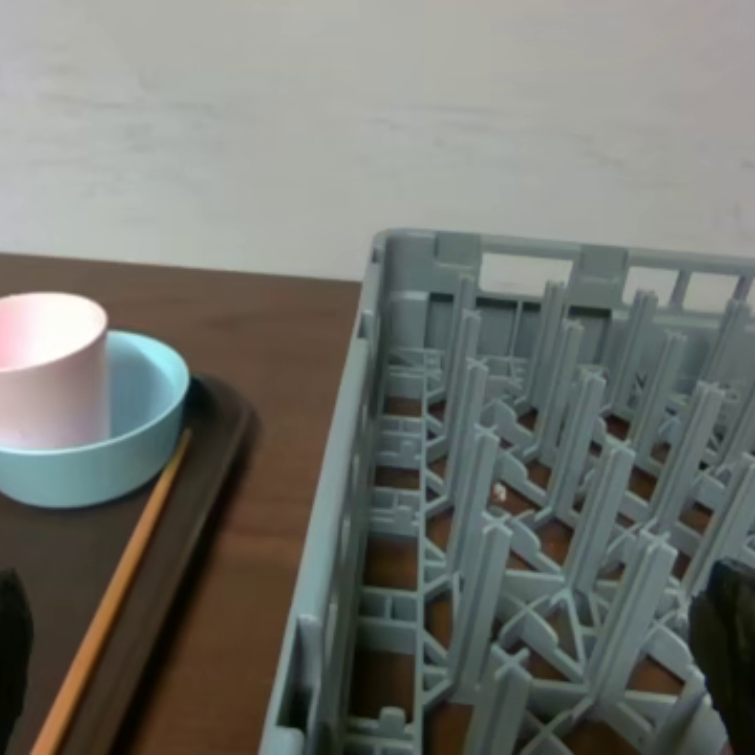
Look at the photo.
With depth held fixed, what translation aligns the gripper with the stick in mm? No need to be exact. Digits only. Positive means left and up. +104, -140
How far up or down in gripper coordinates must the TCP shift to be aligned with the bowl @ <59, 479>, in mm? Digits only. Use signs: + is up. -109
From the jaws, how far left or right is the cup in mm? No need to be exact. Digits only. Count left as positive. +172
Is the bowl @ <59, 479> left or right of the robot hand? left
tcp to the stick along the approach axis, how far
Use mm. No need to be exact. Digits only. 136
